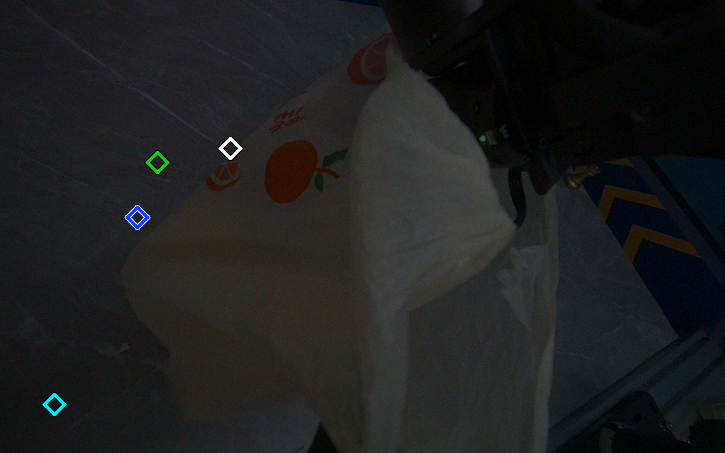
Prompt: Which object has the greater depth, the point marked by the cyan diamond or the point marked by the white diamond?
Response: The point marked by the white diamond

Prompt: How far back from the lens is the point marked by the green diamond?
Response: 281 millimetres

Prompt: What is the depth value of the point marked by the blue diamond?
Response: 255 millimetres

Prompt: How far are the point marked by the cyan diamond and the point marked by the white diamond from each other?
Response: 255 millimetres

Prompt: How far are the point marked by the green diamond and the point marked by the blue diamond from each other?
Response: 63 millimetres

